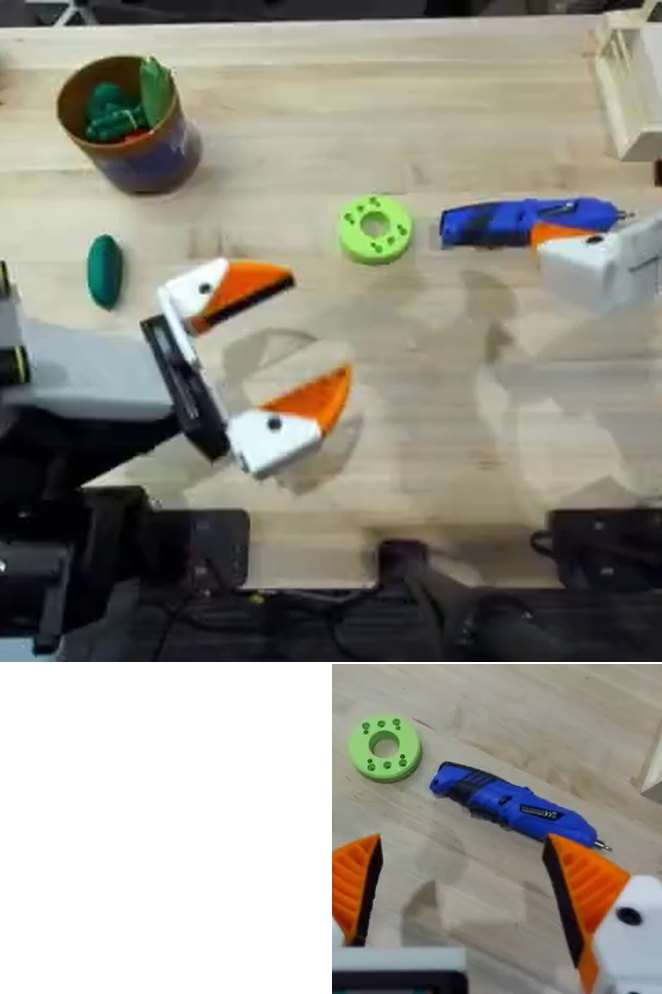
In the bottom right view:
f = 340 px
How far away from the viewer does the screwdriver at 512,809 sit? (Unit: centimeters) 38.6
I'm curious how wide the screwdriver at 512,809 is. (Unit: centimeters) 5.1
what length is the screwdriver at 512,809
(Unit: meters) 0.204
